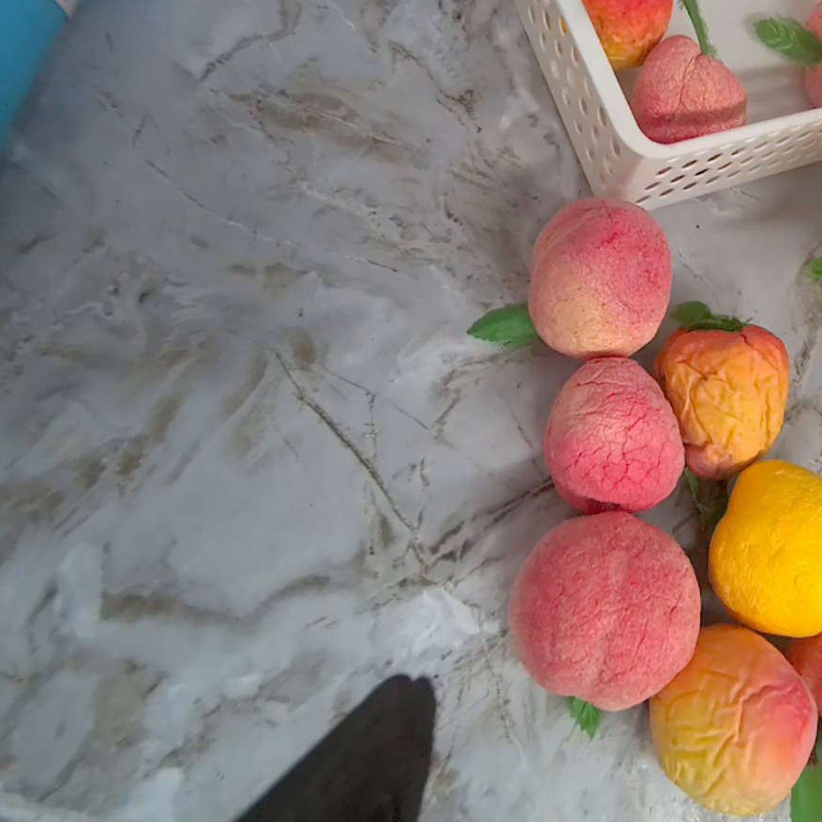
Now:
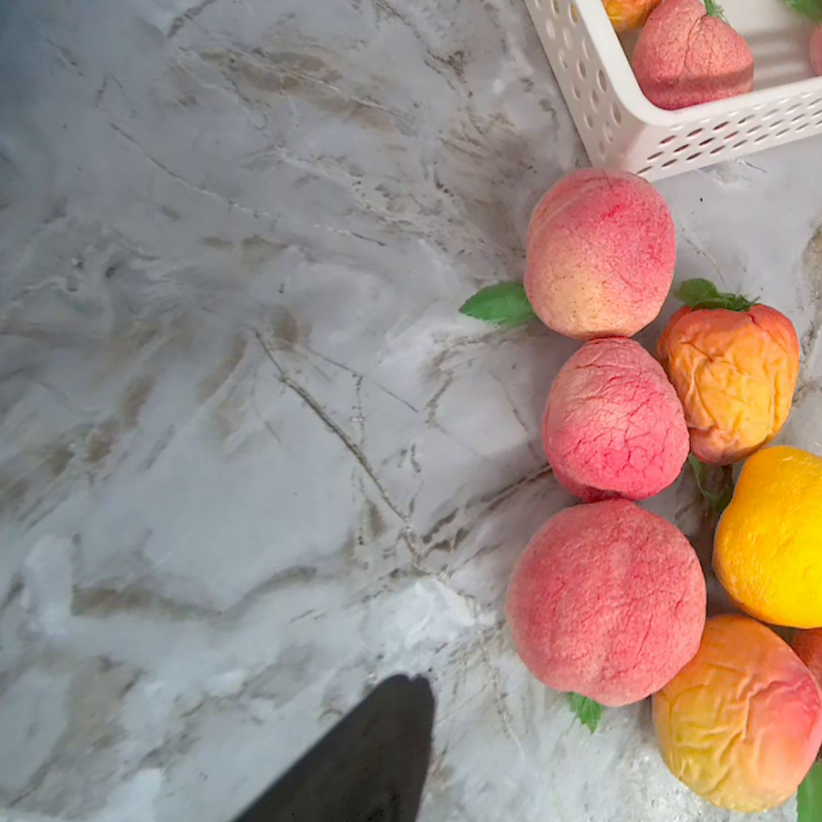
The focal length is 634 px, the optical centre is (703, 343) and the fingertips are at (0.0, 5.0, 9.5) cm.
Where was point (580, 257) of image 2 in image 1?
[581, 281]
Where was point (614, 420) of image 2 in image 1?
[612, 434]
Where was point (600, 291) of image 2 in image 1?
[599, 313]
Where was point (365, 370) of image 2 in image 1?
[377, 389]
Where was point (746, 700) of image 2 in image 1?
[739, 704]
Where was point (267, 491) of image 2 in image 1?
[284, 503]
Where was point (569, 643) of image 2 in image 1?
[568, 646]
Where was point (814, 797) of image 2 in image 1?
[807, 802]
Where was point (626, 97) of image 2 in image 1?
[624, 132]
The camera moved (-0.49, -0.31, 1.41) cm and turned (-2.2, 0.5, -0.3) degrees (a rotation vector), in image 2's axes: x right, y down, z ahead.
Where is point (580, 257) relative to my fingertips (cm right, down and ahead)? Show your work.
Match in image 1: (581, 281)
Lens distortion: small
Without the rotation = (581, 281) rotated by (2.2, -0.5, 0.3) degrees = (575, 256)
Parallax in x = 575 - 580 = -5 px, too small to triangulate
Estimated depth ≈ 24.2 cm
Right of the camera ≈ -4.7 cm
Down from the camera ≈ -3.1 cm
Offset = (right, down, depth) - fingertips = (-4.7, -3.1, 24.2) - (0.0, 5.0, 9.5) = (-4.7, -8.1, 14.7) cm
Between the fingers? no
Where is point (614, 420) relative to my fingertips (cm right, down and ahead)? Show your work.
Match in image 1: (612, 434)
Lens distortion: small, but non-square pixels can throw off triangulation
Estimated depth ≈ 23.4 cm
Right of the camera ≈ -3.3 cm
Down from the camera ≈ 2.6 cm
Offset = (right, down, depth) - fingertips = (-3.3, 2.6, 23.4) - (0.0, 5.0, 9.5) = (-3.3, -2.4, 13.9) cm
Between the fingers? no
